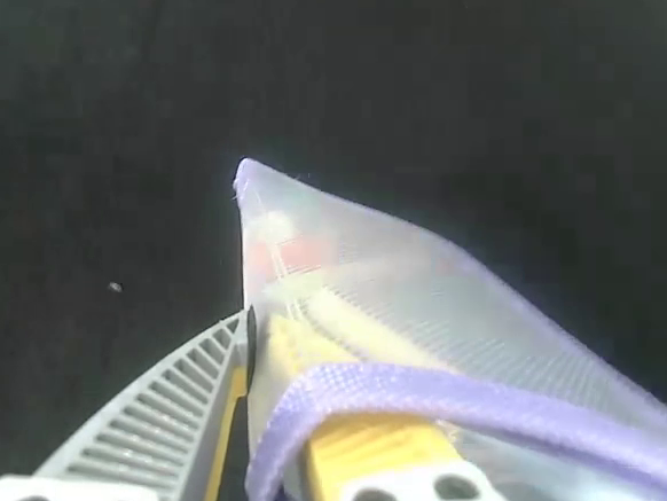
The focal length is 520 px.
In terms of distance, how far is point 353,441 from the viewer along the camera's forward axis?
84 mm

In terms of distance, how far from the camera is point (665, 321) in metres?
0.362

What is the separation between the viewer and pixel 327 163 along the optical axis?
1.087 ft

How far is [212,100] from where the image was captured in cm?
32.2

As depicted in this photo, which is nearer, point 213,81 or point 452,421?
point 452,421

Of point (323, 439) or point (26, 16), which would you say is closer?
point (323, 439)

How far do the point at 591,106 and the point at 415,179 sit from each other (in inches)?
5.54

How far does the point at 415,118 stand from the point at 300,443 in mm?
291

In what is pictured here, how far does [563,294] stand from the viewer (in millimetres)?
351

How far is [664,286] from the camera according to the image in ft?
1.196

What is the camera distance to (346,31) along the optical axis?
34.4 cm

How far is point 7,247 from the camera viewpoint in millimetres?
293

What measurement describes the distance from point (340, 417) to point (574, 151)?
1.099 ft

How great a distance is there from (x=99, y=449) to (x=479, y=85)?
0.341 meters

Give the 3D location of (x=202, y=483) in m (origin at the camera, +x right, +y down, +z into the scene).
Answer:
(-0.021, 0.038, 0.085)

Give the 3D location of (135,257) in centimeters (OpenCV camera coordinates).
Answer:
(-11.7, 0.4, 30.5)

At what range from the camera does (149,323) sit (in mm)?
302

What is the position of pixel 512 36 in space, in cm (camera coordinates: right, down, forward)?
(12.4, -14.9, 36.6)

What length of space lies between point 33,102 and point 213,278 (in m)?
0.150

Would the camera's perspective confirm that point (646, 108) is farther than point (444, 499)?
Yes

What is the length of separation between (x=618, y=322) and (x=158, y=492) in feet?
1.158
